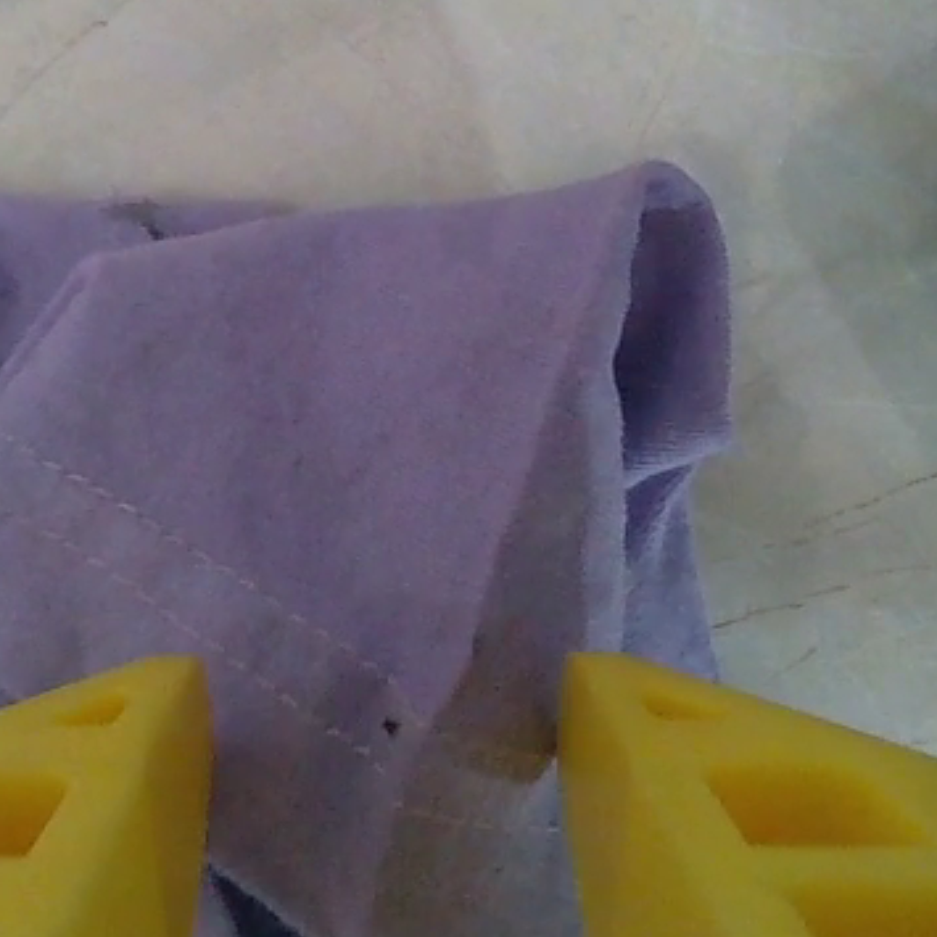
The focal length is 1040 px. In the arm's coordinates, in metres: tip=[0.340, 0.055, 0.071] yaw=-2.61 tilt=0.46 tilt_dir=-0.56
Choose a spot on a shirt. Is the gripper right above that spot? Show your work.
Shirt: at (328, 447)
Spot straight below the gripper: (404, 665)
Offset right in the image ≈ -0.010 m
Offset up in the image ≈ 0.020 m
Image right, in the arm's axes = (cos(yaw), sin(yaw)) = (cos(-2.61), sin(-2.61)) = (-0.862, -0.507)
Image up, in the arm's axes = (-sin(yaw), cos(yaw)) = (0.507, -0.862)
Move = offset right × image right + offset up × image up = -0.010 × (-0.862, -0.507) + 0.020 × (0.507, -0.862) = (0.019, -0.012) m
Target = tip + move = (0.340, 0.055) + (0.019, -0.012) = (0.359, 0.043) m
Length of the move = √(0.019² + (-0.012)²) = 0.022 m
Lined up (within 0.02 m)? 0.022 ≥ 0.02, so no
